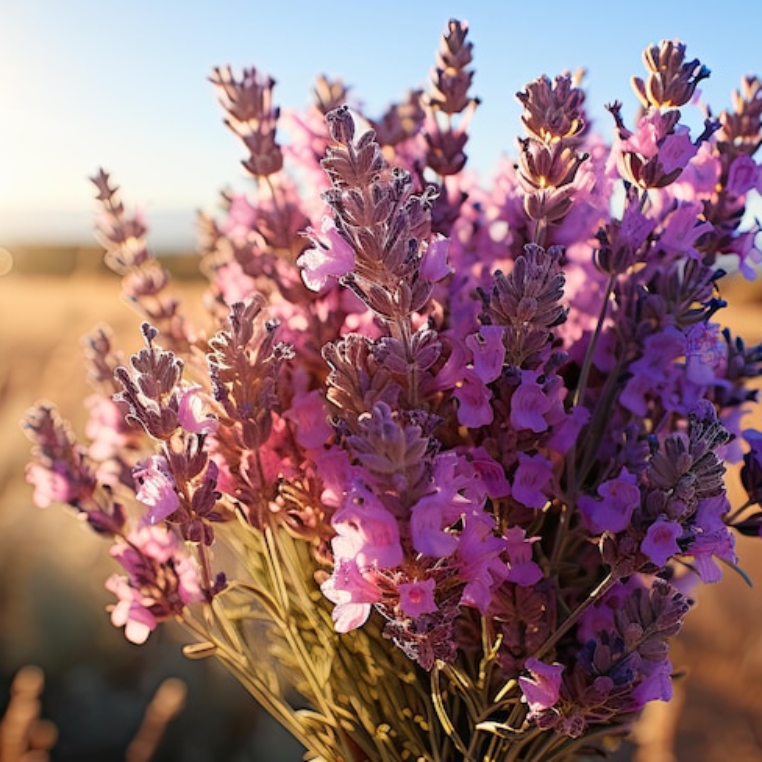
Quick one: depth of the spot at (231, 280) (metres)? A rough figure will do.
0.50 metres
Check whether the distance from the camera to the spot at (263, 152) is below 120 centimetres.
yes
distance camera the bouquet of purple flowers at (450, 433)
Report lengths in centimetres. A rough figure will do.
46 centimetres
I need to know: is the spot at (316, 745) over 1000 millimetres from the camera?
no
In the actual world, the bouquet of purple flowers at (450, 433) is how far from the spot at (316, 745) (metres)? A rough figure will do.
0.12 metres
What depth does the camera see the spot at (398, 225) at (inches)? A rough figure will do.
15 inches
